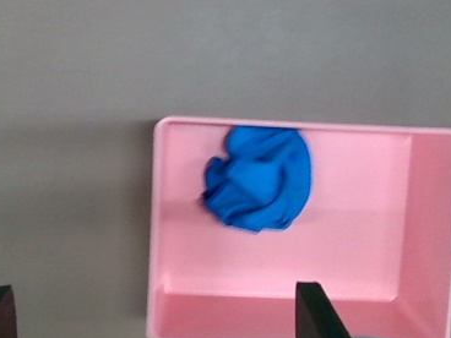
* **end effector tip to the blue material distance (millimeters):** 395
